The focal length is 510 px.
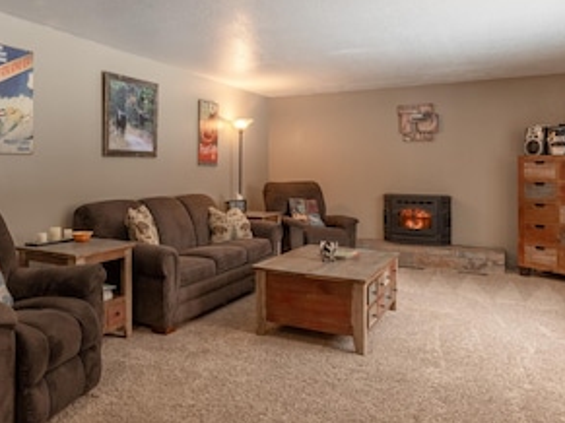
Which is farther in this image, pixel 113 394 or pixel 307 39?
pixel 307 39

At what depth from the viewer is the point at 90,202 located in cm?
416

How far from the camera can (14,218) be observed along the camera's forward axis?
11.2 feet

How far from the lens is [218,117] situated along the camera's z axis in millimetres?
6338

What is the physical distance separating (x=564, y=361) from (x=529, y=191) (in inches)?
121

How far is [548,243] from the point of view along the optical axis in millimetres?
6285

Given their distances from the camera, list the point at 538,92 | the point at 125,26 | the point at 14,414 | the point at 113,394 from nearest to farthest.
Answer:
the point at 14,414 < the point at 113,394 < the point at 125,26 < the point at 538,92

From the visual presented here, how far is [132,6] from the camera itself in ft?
10.7

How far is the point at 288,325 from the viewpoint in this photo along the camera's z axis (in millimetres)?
3766

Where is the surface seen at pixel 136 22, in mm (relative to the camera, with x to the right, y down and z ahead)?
(-1102, -1430, 3622)

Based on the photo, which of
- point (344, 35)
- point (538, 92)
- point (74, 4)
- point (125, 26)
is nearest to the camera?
point (74, 4)

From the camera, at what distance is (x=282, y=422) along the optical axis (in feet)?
8.29

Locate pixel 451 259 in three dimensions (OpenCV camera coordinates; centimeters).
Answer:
(184, 51, 660)

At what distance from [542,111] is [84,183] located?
5394 millimetres

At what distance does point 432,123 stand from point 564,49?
197cm

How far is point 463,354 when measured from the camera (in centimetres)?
367

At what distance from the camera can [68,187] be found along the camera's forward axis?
393 centimetres

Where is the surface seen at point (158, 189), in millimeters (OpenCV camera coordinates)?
(-1326, -240, 5207)

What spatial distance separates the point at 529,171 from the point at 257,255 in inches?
128

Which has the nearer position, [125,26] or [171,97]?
[125,26]

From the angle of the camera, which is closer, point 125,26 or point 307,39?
point 125,26

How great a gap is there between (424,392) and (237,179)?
4.37m

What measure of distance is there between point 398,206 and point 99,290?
16.8 ft
